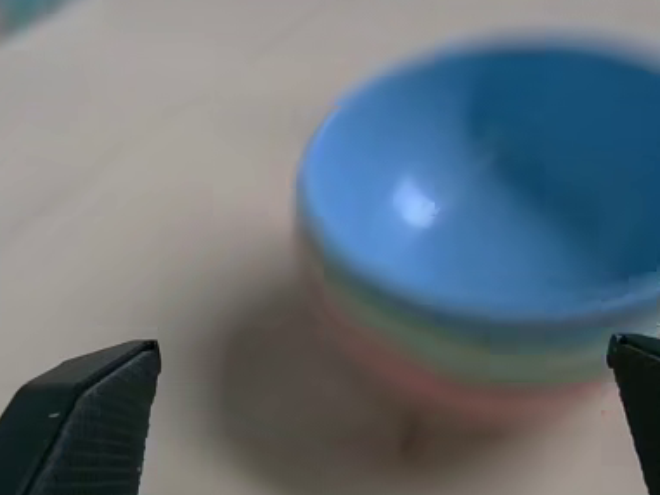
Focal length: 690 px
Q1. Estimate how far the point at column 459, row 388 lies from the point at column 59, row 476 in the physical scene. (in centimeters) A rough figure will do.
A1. Approx. 16cm.

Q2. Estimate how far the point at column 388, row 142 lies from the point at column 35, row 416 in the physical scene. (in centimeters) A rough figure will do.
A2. Approx. 22cm.

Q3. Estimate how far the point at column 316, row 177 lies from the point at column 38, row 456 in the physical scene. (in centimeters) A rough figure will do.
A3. Approx. 19cm.

